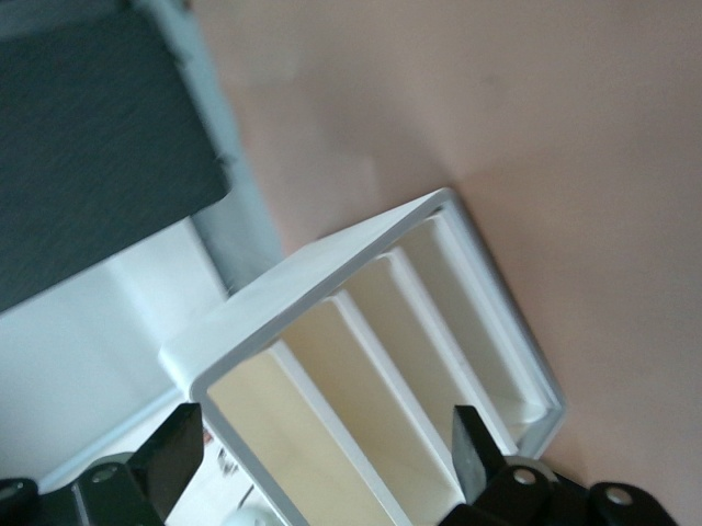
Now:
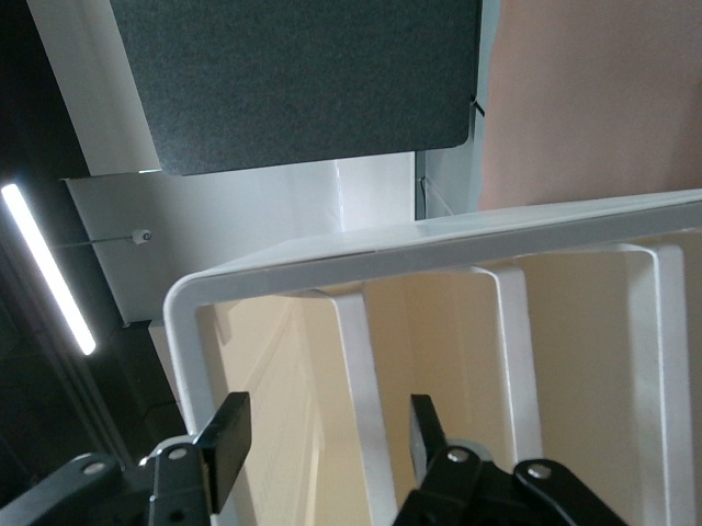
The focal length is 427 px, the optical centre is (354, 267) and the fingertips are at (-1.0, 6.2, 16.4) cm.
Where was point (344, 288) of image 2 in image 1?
[271, 340]
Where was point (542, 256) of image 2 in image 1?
[350, 278]
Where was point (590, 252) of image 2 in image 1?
[367, 264]
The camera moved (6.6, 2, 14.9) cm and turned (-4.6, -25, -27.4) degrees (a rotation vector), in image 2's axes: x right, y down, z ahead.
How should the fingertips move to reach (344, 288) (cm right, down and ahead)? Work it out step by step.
Match in image 1: (271, 340)
Lens distortion: small
Without the rotation = (271, 340) rotated by (4.6, 25, 27.4) degrees = (437, 304)
Shift in x = 437 - 344 = 93 px
Pixels from centre = 437 - 354 = 83 px
Depth = (focal length * move right - pixels from centre * move ahead) / shift = (427 * 6.6 - 83 * 14.9) / 93 = (2818.2 - 1236.7) / 93 = 1581.5 / 93 = 17.0 cm
Right of the camera = (x - centre x) * depth / focal length = (344 - 354) * 17.0 / 427 = -0.4 cm
Down from the camera = (y - centre y) * depth / focal length = (288 - 267) * 17.0 / 427 = 0.8 cm
From the fingertips = (right, down, depth) - fingertips = (-0.4, 0.8, 17.0) - (-1.0, 6.2, 16.4) = (0.6, -5.4, 0.6) cm
Between the fingers? no
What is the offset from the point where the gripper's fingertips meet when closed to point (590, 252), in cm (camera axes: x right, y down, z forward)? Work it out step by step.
Match in image 1: (367, 264)
Lens distortion: small
Without the rotation = (367, 264) rotated by (4.6, 25, 27.4) degrees = (570, 283)
Shift in y = 283 - 252 = 31 px
Pixels from centre = 283 - 267 = 16 px
Depth = (focal length * move down - pixels from centre * move ahead) / shift = (427 * 2 - 16 * 14.9) / 31 = (854 - 238.4) / 31 = 615.6 / 31 = 19.9 cm
Right of the camera = (x - centre x) * depth / focal length = (590 - 354) * 19.9 / 427 = 11.0 cm
Down from the camera = (y - centre y) * depth / focal length = (252 - 267) * 19.9 / 427 = -0.7 cm
From the fingertips = (right, down, depth) - fingertips = (11.0, -0.7, 19.9) - (-1.0, 6.2, 16.4) = (12.0, -6.9, 3.5) cm
Between the fingers? no
